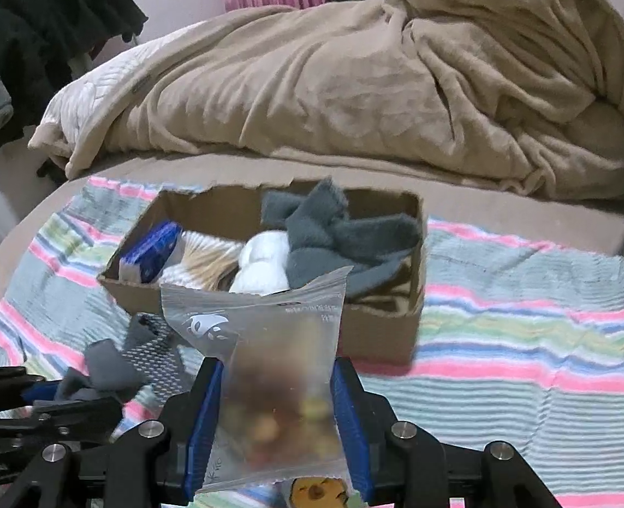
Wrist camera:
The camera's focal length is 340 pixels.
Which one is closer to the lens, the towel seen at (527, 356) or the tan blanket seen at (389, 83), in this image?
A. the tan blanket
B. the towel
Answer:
B.
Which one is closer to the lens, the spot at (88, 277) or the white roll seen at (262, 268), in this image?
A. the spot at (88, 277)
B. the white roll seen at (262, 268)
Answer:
B.
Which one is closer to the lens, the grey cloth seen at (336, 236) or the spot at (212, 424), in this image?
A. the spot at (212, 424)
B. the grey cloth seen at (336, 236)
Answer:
A.
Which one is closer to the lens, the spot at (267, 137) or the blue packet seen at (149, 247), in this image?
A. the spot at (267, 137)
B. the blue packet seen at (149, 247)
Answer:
B.
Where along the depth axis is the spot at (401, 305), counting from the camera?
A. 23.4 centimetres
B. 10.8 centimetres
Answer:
A.
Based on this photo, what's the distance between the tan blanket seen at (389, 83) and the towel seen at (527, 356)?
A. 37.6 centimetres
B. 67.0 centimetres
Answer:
A.
